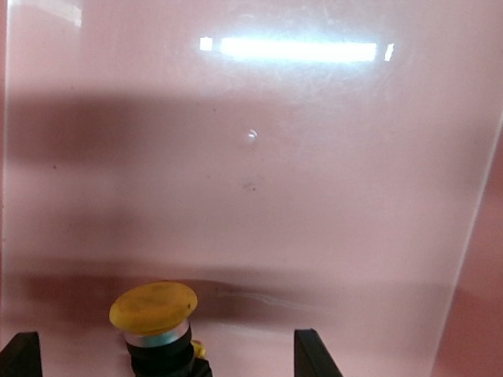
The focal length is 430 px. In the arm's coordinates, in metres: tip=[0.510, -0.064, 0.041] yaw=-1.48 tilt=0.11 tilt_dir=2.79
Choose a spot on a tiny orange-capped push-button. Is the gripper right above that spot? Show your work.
Tiny orange-capped push-button: pixel (153, 308)
Where the gripper would land: (171, 318)
Error right in the picture ≈ -0.008 m
Error up in the picture ≈ 0.003 m
Picture right, in the arm's axes = (cos(yaw), sin(yaw)) = (cos(-1.48), sin(-1.48)) = (0.091, -0.996)
Picture up, in the arm's axes = (-sin(yaw), cos(yaw)) = (0.996, 0.091)
Move = error right × picture right + error up × picture up = -0.008 × (0.091, -0.996) + 0.003 × (0.996, 0.091) = (0.002, 0.008) m
New position = tip + move = (0.510, -0.064) + (0.002, 0.008) = (0.512, -0.056) m
Length of the move = √(0.002² + 0.008²) = 0.008 m
Lined up (within 0.02 m)? 0.008 < 0.02, so yes
